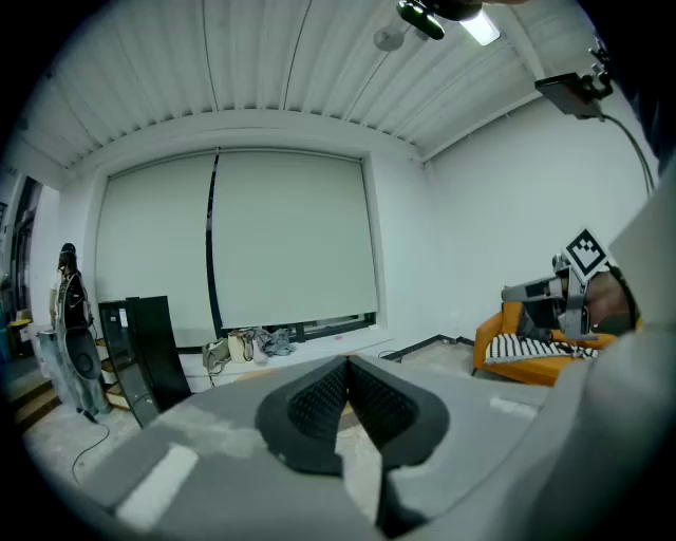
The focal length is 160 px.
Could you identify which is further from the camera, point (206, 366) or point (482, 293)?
point (482, 293)

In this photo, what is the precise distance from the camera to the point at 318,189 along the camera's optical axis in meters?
1.64

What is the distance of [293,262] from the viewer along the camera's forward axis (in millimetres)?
1555

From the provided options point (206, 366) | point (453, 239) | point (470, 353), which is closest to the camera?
point (206, 366)

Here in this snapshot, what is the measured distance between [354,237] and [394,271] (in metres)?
0.59

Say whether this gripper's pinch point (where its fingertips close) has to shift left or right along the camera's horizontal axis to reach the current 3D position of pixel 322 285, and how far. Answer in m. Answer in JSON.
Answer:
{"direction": "left", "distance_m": 0.191}

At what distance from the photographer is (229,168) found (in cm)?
133.2

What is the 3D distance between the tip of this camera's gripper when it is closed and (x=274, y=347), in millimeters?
1456

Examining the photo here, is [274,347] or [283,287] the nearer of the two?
[274,347]

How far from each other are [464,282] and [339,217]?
1734 mm

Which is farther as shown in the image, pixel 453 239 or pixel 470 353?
pixel 453 239

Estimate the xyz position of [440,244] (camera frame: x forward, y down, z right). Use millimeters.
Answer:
(1971, -382, 1392)

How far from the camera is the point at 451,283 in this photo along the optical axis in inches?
73.54

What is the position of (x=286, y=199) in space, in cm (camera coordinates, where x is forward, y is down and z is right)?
(153.5, -76.7, -56.0)

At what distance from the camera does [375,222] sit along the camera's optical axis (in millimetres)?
1741

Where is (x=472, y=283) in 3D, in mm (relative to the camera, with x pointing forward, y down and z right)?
(1601, 140, 1604)

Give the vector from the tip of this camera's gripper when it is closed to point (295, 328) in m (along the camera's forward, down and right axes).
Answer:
(1.537, 0.557, -0.499)

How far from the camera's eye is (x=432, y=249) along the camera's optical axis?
6.337 feet

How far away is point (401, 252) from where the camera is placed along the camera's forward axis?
69.06 inches

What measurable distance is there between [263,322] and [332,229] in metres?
1.20

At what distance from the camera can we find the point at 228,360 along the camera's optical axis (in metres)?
1.14

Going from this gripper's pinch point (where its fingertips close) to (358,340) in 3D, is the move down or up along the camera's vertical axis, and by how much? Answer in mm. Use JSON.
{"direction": "down", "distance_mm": 668}

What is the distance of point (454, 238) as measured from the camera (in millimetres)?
1773

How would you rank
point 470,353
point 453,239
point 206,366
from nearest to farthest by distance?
1. point 206,366
2. point 470,353
3. point 453,239

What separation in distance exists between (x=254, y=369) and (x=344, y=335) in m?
0.99

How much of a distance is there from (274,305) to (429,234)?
207.0cm

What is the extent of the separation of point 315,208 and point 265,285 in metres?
0.95
